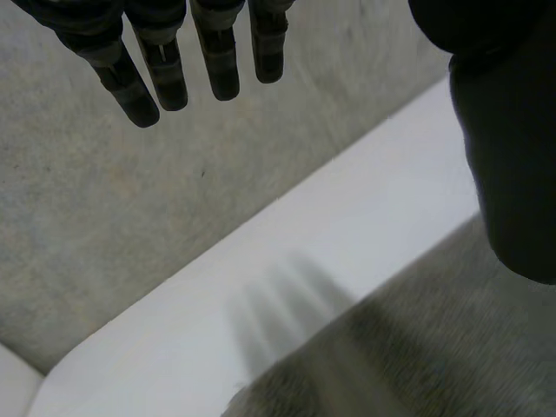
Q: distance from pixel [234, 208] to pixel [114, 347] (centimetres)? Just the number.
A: 24.9
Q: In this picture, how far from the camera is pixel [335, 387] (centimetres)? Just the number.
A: 21.6
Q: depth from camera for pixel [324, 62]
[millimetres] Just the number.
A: 524
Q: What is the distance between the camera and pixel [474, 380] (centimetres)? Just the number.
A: 17.2
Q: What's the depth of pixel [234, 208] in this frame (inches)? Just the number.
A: 20.9
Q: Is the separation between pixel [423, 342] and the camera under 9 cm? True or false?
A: False
